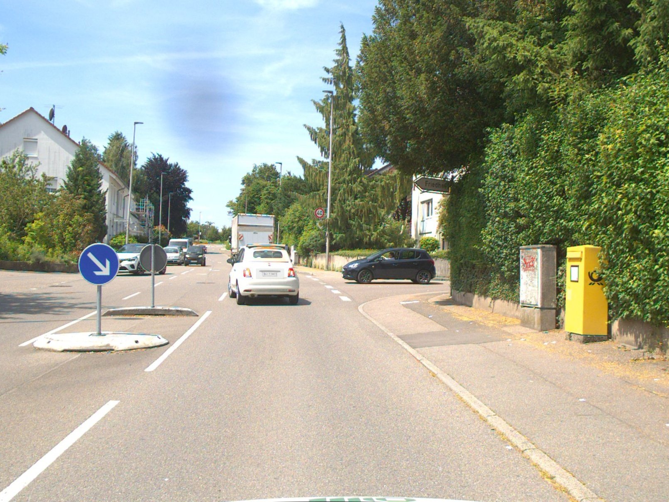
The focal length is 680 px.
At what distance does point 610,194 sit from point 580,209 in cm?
114

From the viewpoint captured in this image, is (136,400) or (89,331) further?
(89,331)

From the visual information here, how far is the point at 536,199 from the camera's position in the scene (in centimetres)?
1143

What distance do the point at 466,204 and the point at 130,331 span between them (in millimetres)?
7776

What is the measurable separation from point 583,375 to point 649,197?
2.33m

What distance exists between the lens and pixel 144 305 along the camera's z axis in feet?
55.6

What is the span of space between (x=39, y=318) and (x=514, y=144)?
10033mm

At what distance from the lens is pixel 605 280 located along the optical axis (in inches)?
376

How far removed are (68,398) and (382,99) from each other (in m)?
9.64

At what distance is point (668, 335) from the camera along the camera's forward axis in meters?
8.47

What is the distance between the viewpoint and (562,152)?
35.0 ft

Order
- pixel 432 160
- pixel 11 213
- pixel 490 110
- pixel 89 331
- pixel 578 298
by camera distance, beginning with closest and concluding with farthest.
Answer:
pixel 578 298, pixel 89 331, pixel 490 110, pixel 432 160, pixel 11 213

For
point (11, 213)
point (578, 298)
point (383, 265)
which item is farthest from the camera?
point (11, 213)

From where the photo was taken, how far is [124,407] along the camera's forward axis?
20.7 ft

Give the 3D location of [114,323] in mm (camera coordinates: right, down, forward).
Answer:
(-4245, 1344, 12978)

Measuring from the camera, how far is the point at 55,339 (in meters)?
9.81

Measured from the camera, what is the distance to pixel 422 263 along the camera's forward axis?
2867 cm

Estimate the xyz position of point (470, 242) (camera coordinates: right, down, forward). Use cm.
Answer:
(303, -18, 1505)

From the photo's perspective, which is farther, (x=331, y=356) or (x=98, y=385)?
(x=331, y=356)

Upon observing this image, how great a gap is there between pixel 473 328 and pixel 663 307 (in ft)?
12.9

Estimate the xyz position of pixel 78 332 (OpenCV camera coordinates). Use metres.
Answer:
(-4.42, 1.35, 11.61)

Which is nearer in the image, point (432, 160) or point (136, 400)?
point (136, 400)

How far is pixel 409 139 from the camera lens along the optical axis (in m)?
14.9
